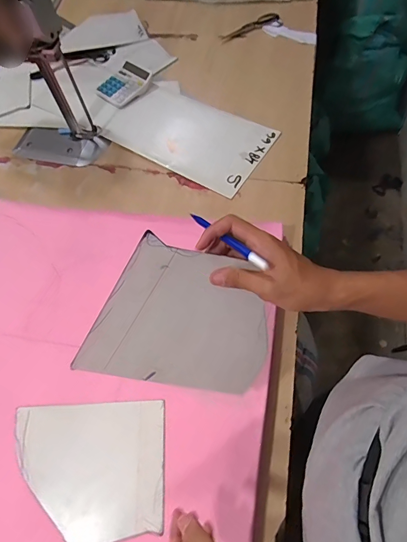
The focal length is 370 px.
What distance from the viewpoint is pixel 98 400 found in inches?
25.39

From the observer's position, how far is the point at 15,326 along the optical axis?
72.2 cm

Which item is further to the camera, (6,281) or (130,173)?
(130,173)

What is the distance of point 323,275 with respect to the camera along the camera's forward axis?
0.392m

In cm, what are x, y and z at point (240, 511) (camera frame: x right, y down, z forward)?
(5.6, 36.2, 55.1)

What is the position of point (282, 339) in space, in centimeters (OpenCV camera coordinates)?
(15.0, 12.9, 69.3)

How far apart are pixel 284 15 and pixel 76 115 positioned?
83.3cm

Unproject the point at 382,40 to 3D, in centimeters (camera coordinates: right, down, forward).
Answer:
(75.9, -97.8, 155.1)

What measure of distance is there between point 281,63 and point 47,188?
0.827 meters

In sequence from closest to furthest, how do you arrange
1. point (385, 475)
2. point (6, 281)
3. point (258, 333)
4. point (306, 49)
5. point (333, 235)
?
point (385, 475), point (258, 333), point (6, 281), point (306, 49), point (333, 235)

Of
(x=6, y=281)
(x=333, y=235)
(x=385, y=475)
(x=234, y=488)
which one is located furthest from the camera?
(x=333, y=235)

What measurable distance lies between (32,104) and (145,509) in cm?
105.1

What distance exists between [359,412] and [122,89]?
39.74 inches

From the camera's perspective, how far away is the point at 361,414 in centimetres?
42.0

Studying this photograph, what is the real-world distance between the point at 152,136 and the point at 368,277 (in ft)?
2.360

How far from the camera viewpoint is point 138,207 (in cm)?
88.6

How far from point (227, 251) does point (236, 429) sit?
33.5 centimetres

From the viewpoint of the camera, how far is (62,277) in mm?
762

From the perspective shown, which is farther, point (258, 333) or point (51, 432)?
point (51, 432)

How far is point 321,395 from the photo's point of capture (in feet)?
4.024

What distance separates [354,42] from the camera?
1598mm

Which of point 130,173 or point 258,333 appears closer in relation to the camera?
point 258,333

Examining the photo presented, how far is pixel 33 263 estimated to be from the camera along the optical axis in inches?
30.72
